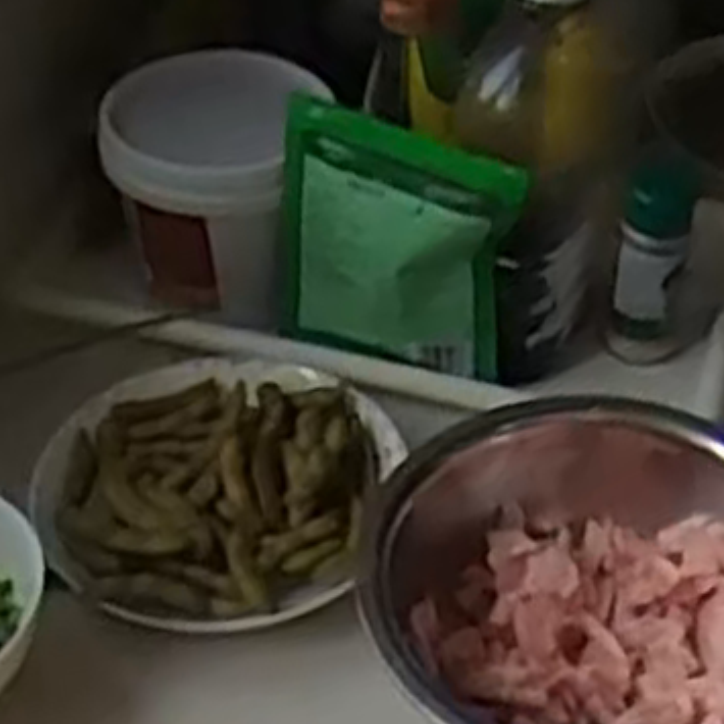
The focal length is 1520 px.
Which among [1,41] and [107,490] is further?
[1,41]

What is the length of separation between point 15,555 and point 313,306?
0.233 m

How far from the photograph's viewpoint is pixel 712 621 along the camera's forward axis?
72.0 cm

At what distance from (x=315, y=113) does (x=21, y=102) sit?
0.709 ft

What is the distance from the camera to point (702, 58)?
1.088 metres

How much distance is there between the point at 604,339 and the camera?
87.8 cm

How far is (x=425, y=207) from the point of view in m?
0.772

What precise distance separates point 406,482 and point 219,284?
0.743 feet

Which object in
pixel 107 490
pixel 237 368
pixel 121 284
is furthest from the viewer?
pixel 121 284

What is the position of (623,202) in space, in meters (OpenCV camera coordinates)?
(0.152, -0.093, 0.871)

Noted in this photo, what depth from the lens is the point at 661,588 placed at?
726mm

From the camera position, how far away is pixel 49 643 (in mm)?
686

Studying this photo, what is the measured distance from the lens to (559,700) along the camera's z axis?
0.679 metres

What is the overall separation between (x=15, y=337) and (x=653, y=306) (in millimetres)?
370

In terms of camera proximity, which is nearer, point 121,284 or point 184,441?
point 184,441

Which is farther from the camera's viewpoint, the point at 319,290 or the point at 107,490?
the point at 319,290

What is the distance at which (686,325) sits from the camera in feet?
2.924

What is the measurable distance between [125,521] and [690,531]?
27.1 centimetres

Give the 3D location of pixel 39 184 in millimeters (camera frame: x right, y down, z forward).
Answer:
(-191, -106, 926)

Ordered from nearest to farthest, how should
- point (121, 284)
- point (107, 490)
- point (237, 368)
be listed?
point (107, 490) < point (237, 368) < point (121, 284)

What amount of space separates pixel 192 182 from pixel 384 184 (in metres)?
0.107

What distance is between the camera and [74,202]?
935mm

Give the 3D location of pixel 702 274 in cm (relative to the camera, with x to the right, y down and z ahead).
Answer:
(20.6, -5.3, 90.2)
